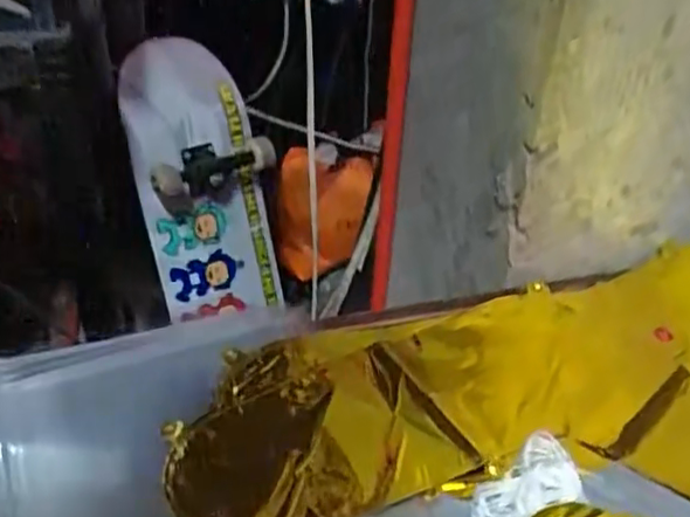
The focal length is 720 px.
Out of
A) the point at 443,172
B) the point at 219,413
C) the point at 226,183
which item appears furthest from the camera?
the point at 226,183

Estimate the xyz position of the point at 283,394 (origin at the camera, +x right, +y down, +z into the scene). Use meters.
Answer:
(-0.043, 0.096, 0.504)

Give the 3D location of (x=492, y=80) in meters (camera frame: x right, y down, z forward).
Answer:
(0.143, -0.172, 0.691)

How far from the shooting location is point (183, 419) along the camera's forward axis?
47.9 cm

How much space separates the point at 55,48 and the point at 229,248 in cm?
46.8

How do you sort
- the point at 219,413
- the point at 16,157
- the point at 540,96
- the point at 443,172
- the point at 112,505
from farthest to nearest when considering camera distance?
the point at 16,157 > the point at 443,172 > the point at 540,96 > the point at 219,413 > the point at 112,505

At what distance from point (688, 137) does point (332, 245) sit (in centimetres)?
89.0

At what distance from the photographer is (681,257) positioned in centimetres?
66.0

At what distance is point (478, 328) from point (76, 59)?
0.540 m

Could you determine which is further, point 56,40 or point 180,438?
point 56,40

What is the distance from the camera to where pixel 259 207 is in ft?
3.897

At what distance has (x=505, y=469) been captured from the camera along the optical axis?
0.453m

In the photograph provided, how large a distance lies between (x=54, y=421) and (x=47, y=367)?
38 mm

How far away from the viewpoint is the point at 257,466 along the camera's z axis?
457 millimetres

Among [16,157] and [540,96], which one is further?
[16,157]

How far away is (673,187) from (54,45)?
0.655 meters

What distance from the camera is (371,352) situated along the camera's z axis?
1.776 feet

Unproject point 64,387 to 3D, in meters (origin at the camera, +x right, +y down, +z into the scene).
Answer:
(-0.190, 0.088, 0.485)

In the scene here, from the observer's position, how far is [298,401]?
501 millimetres

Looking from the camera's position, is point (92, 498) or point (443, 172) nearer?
point (92, 498)

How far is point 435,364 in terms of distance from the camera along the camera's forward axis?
55.2cm

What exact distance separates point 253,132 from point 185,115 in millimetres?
158

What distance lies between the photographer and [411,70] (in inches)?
33.28
